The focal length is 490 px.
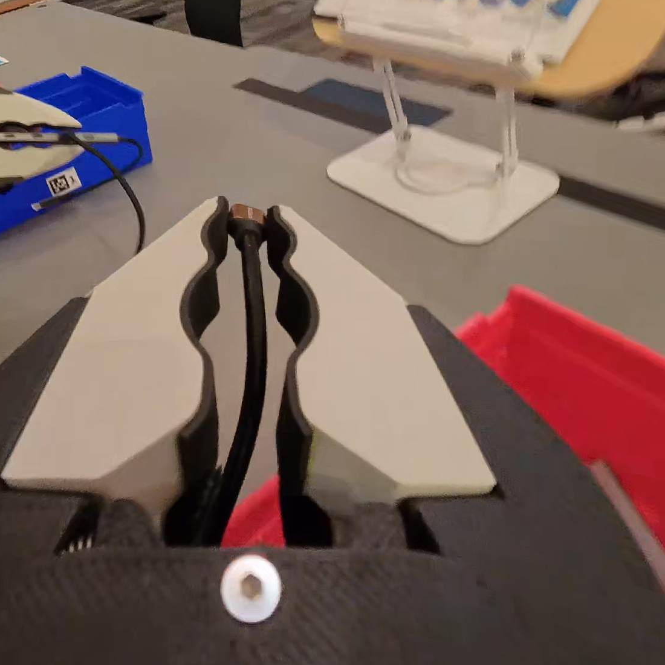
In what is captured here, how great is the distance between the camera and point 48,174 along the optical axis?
546mm

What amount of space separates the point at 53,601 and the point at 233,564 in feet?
0.060

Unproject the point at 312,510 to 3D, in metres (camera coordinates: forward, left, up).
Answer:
(0.283, 0.016, -0.092)

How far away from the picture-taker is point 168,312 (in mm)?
88

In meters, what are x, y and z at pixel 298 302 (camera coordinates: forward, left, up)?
(0.101, 0.008, 0.007)

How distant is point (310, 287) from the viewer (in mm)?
99

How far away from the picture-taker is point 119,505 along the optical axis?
0.061m

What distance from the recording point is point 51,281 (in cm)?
49.0

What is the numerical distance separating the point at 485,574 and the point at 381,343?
37mm

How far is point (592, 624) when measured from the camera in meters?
0.062

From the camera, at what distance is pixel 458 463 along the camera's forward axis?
0.243ft

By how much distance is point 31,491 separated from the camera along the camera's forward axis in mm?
61

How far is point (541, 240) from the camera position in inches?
20.03

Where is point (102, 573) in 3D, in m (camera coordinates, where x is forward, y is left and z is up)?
(0.052, 0.025, -0.024)
